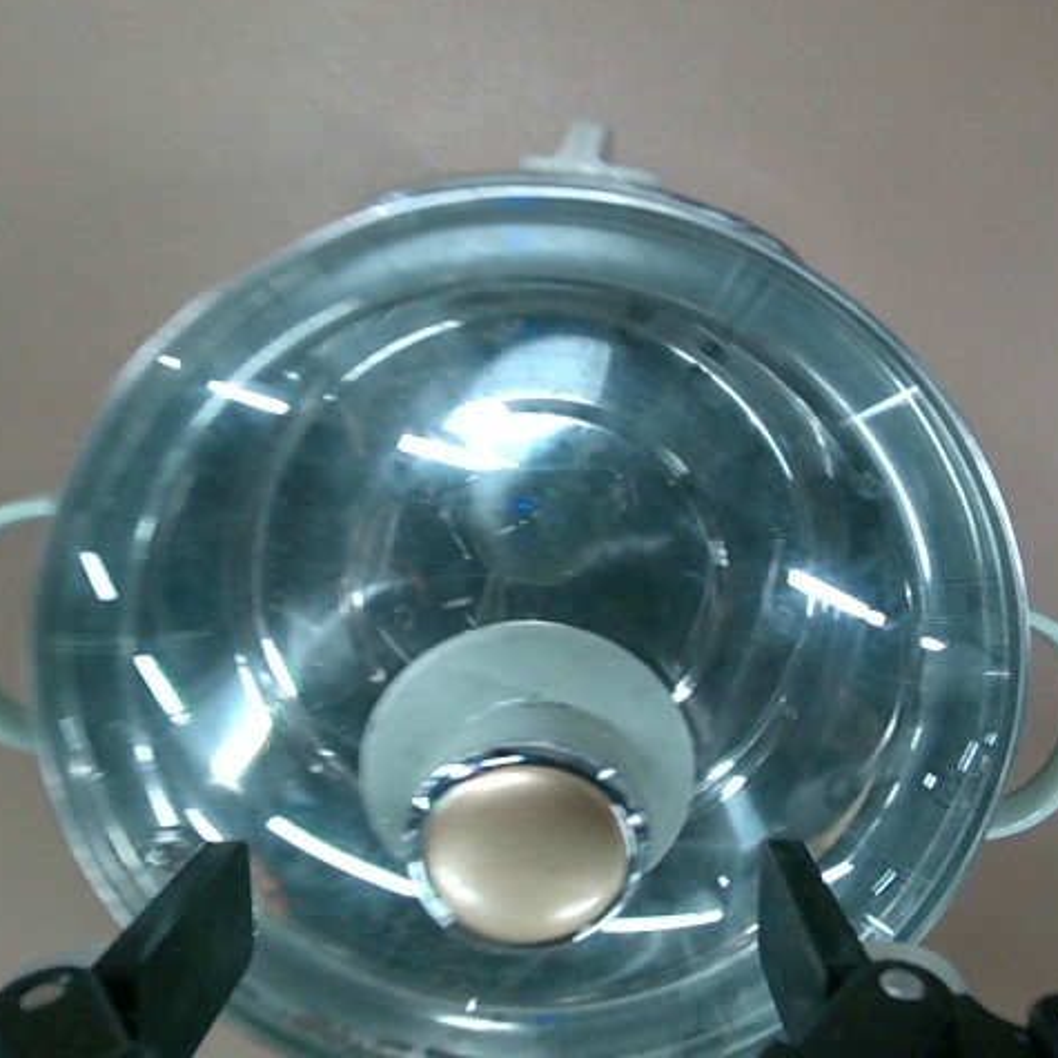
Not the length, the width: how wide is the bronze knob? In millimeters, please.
36

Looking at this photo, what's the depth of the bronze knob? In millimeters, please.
150

